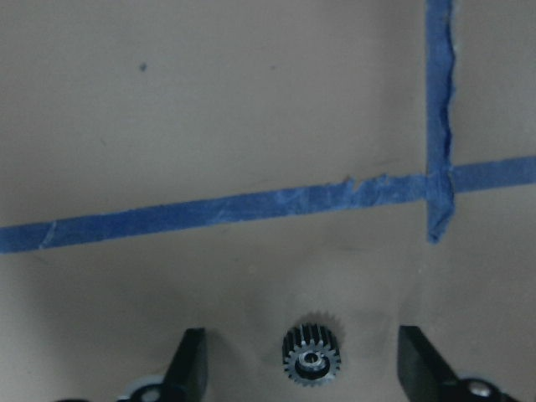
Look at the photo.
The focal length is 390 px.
Operator: How wide is the small black toothed bearing gear located at [311, 356] where the fingers would close on it?
Robot: About 2 cm across.
Operator: What distance is the small black toothed bearing gear located at [311, 356] from the camera at?
Robot: The camera is 15 cm from the small black toothed bearing gear located at [311, 356].
